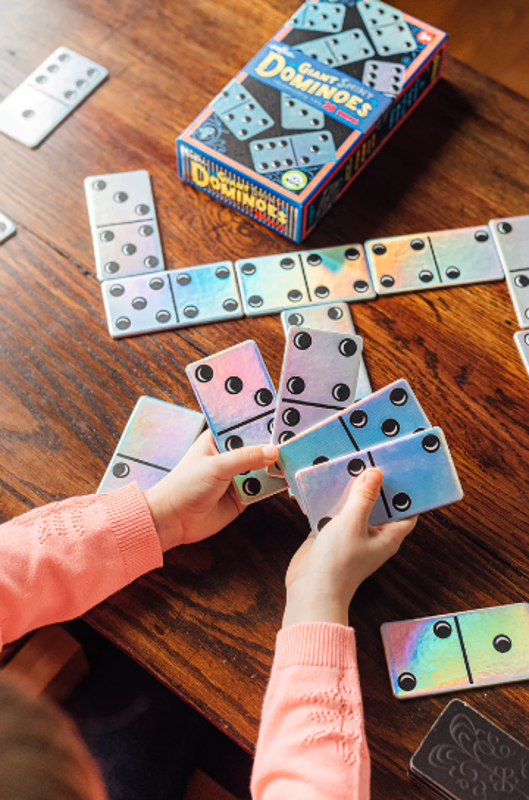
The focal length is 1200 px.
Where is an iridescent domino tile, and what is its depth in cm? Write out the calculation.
Position in the image: (152, 444)
Opposite edges: (100, 493), (185, 408)
Span in pixels = √((185 − 100)² + (493 − 408)²) = 120 px
True span ≈ 7.7 cm
Distance from the camera = focal length × true span / span in pixels = 1200 × 7.7 / 120 = 77.0 cm
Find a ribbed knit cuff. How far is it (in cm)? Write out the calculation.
Position in the image: (134, 530)
Opposite edges: (121, 488), (146, 571)
Span in pixels = √((146 − 121)² + (571 − 488)²) = 87 px
True span ≈ 5.2 cm
Distance from the camera = focal length × true span / span in pixels = 1200 × 5.2 / 87 = 71.7 cm
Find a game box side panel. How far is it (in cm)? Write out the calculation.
Position in the image: (373, 141)
Opposite edges: (301, 240), (447, 40)
Span in pixels = √((447 − 301)² + (240 − 40)²) = 248 px
True span ≈ 17.6 cm
Distance from the camera = focal length × true span / span in pixels = 1200 × 17.6 / 248 = 85.2 cm
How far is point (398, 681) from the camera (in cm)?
69.7
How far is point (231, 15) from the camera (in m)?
0.936
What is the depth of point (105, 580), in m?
0.714
